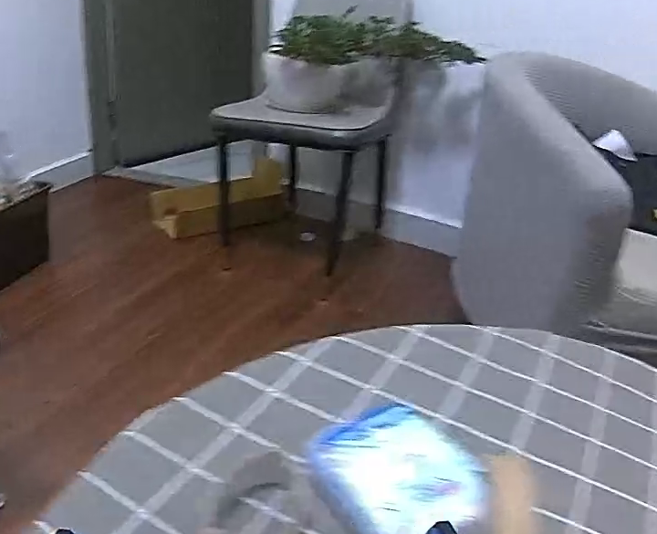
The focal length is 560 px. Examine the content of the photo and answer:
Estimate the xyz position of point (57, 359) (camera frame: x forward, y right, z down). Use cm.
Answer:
(111.0, -59.0, 18.6)

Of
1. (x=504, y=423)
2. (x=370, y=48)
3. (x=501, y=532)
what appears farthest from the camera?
(x=370, y=48)

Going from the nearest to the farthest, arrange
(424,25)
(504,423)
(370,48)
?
(504,423), (370,48), (424,25)

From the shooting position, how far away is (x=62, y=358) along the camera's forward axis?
1.112m

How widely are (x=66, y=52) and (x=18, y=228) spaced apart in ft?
3.296

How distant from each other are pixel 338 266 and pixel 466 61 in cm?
67.4

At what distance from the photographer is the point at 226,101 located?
2699mm

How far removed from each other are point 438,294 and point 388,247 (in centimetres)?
28.8

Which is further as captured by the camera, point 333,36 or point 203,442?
point 333,36

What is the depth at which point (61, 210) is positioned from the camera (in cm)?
190.3

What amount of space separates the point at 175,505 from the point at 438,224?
1568 mm

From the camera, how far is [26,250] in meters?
1.429

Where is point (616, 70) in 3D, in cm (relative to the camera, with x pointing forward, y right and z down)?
(131.1, 77.8, -56.0)

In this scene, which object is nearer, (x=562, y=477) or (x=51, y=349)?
(x=562, y=477)

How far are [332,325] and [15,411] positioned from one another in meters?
0.730

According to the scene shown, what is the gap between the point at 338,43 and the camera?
1.227m

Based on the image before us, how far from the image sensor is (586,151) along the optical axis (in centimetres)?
79.6

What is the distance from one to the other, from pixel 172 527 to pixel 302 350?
5.41 inches

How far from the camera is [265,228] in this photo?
1794 millimetres

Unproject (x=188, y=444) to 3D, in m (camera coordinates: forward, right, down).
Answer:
(0.242, -0.064, 0.081)

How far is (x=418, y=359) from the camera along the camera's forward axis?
12.57 inches

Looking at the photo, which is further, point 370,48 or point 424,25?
point 424,25

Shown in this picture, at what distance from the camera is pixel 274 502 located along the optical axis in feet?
0.714
